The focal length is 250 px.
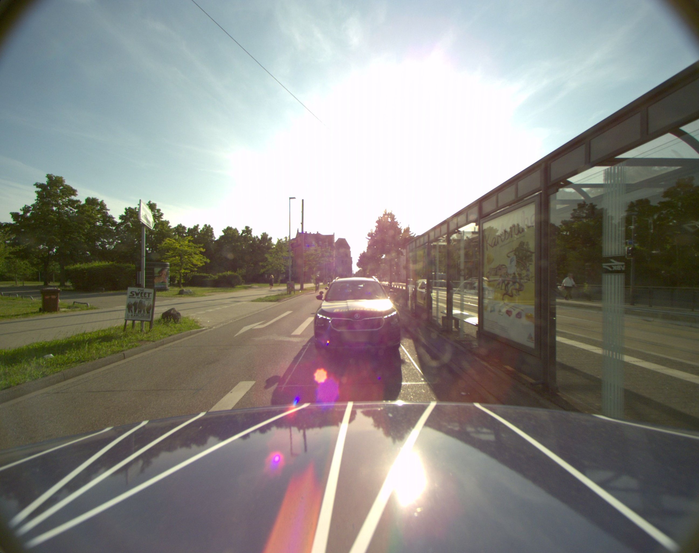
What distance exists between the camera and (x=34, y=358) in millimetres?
4721

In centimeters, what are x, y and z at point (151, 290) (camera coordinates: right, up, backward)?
(-1719, -97, -2113)

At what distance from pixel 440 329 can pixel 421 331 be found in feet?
1.99

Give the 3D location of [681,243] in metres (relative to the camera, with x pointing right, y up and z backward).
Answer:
(23.93, 2.56, -17.76)

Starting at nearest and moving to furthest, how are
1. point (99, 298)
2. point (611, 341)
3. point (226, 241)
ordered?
1. point (611, 341)
2. point (99, 298)
3. point (226, 241)

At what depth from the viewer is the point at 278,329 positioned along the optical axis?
319 inches

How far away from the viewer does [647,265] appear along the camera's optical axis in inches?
849

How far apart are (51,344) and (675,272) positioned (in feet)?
115

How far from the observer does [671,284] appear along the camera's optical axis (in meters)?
19.6

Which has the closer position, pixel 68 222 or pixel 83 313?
pixel 83 313

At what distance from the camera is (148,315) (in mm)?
6441

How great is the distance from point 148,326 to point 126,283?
23.5 meters

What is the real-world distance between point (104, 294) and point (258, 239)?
3897cm

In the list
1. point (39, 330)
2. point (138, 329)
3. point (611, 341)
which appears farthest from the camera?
point (39, 330)

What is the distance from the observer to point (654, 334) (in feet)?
24.4

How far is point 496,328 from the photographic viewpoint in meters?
3.48

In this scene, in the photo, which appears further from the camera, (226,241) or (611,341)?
(226,241)

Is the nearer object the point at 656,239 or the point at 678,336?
the point at 678,336

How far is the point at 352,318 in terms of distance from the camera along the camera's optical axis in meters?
4.58

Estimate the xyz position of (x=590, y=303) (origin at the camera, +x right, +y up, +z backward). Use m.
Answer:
(13.49, -1.38, -13.81)

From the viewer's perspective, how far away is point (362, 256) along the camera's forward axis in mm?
34726

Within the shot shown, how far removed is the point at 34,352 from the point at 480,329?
8598 millimetres

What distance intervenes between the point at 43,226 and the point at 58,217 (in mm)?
2817
